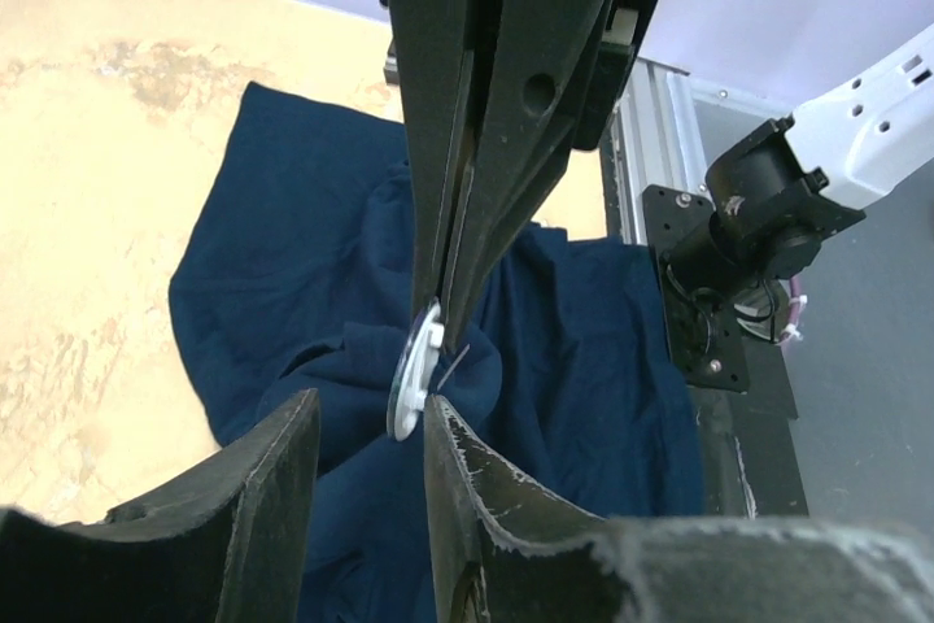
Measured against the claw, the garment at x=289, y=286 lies left.
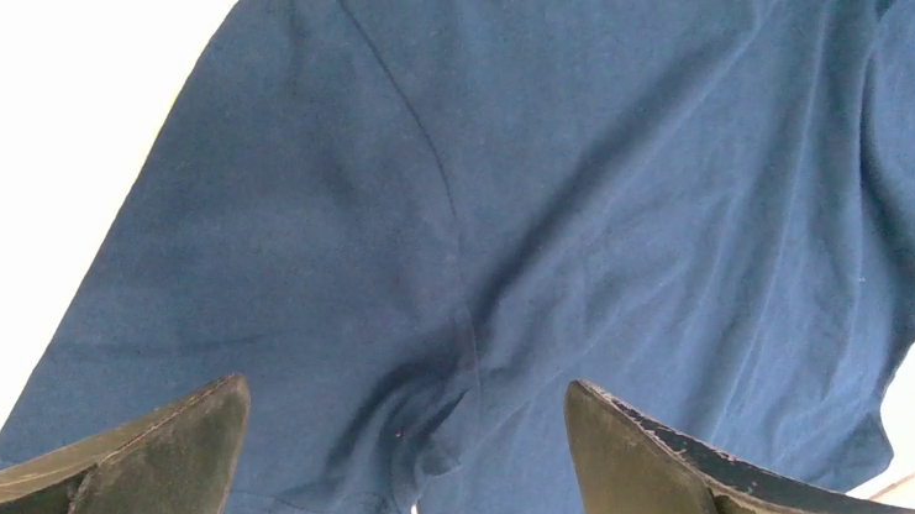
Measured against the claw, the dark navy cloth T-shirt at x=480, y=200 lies right.
